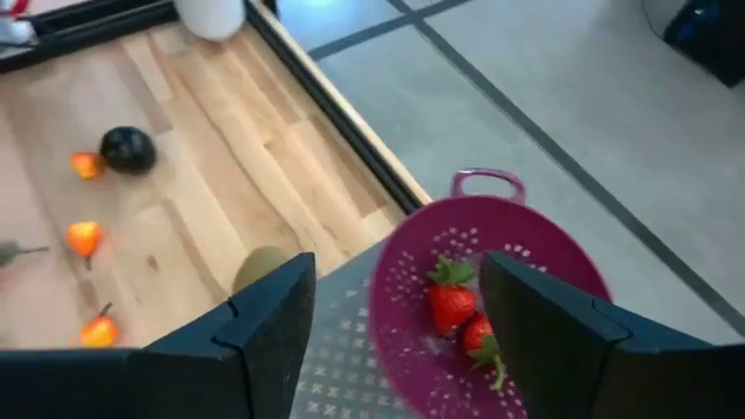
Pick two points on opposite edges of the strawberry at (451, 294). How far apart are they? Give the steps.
Real span ≈ 4.7 cm
Edges: (448, 260), (454, 327)
Span in the image = sqrt((454 - 448)^2 + (327 - 260)^2) = 67 px
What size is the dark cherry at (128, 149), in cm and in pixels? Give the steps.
Real span ≈ 5.4 cm
Edges: (128, 127), (128, 174)
Span in the image = 174 - 127 = 47 px
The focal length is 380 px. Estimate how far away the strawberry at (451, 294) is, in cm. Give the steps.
Depth = focal length * real span / span in the image = 380 * 4.7 / 67 = 26.7 cm
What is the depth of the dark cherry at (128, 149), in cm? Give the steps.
Depth = focal length * real span / span in the image = 380 * 5.4 / 47 = 43.7 cm
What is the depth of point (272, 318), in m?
0.071
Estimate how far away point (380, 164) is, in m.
0.497
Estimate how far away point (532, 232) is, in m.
0.270
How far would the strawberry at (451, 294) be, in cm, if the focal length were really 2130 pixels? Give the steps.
Depth = focal length * real span / span in the image = 2130 * 4.7 / 67 = 149.4 cm
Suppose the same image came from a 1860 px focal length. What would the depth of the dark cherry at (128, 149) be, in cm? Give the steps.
Depth = focal length * real span / span in the image = 1860 * 5.4 / 47 = 213.7 cm
